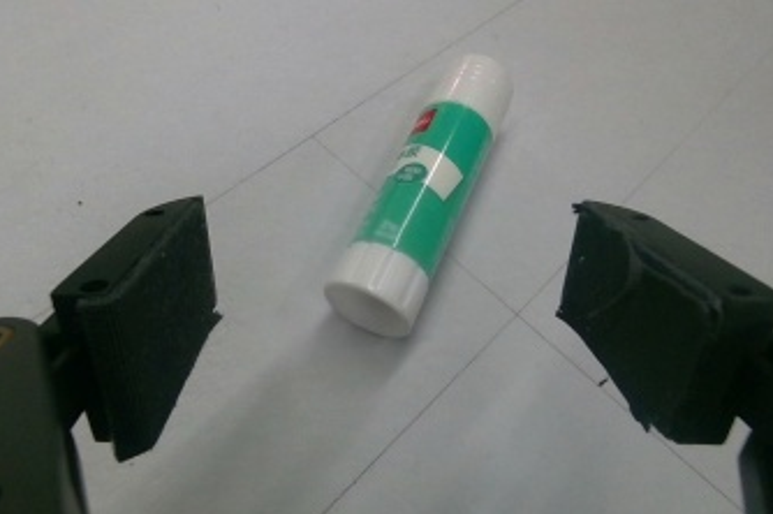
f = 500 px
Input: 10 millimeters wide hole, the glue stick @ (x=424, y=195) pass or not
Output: No
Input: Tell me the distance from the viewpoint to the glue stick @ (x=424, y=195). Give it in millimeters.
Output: 137 millimeters from the camera.
